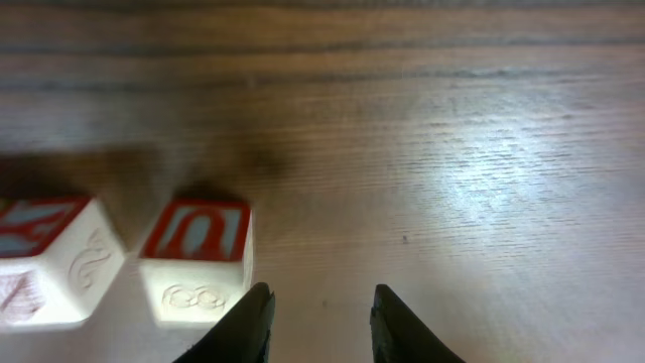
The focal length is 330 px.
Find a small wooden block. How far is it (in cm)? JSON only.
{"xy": [196, 262], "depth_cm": 9.6}
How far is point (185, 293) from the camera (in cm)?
10.1
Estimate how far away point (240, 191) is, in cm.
12.3
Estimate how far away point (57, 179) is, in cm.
11.7
